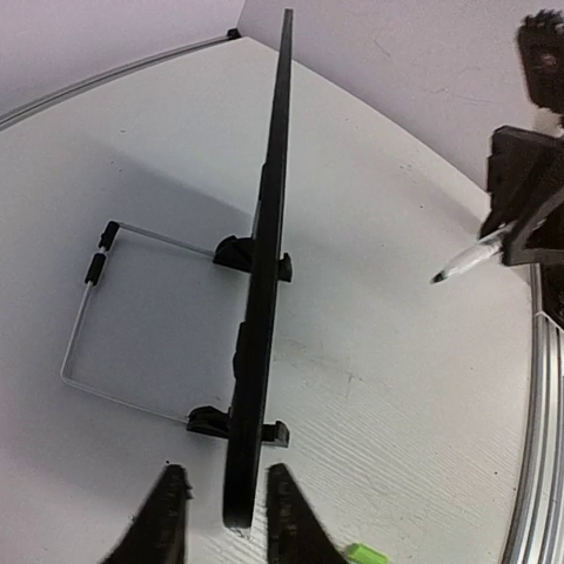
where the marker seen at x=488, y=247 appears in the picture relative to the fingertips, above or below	above
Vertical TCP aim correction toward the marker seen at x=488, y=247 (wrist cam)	up
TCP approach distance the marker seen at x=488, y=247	3.6 inches
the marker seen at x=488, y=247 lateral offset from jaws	right 4.8 inches
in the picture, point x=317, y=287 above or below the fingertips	above
